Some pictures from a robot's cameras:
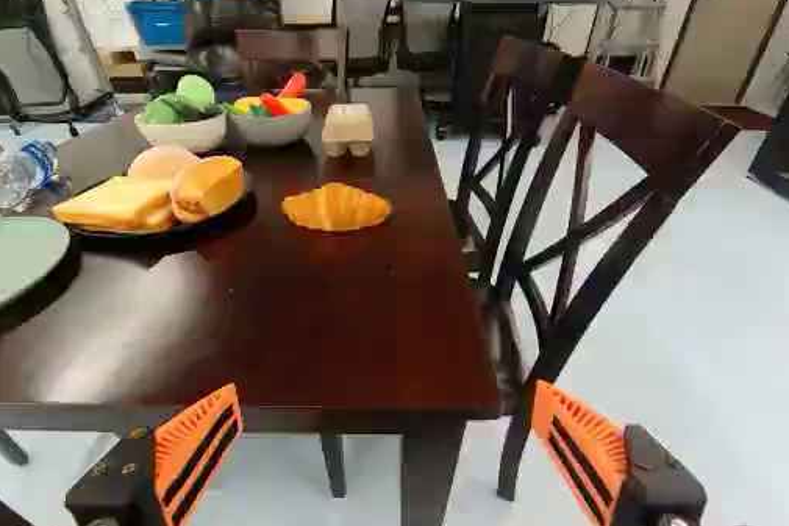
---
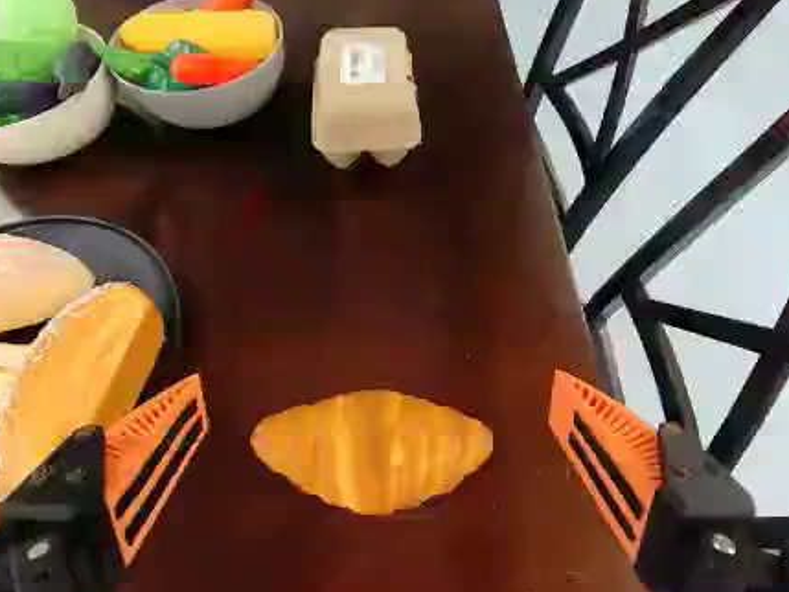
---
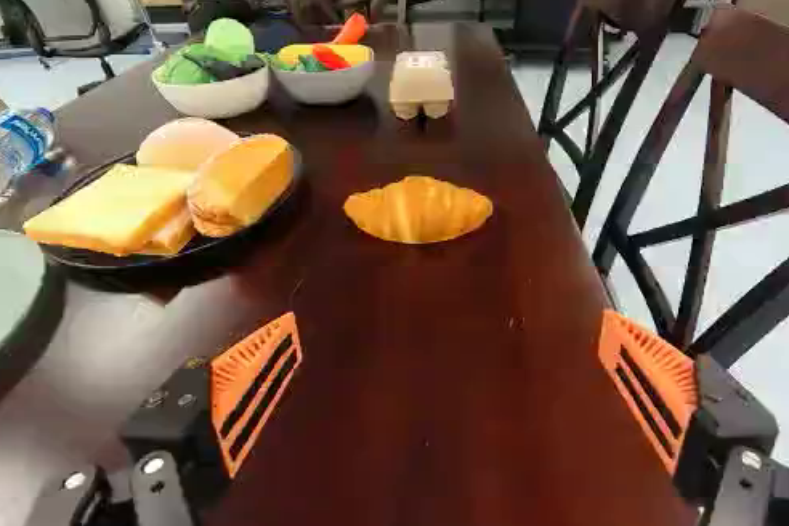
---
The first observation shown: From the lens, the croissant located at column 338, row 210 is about 48.2 cm away.
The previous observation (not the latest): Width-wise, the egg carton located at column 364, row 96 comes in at 9.1 cm.
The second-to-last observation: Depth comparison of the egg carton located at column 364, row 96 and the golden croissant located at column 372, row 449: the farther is the egg carton.
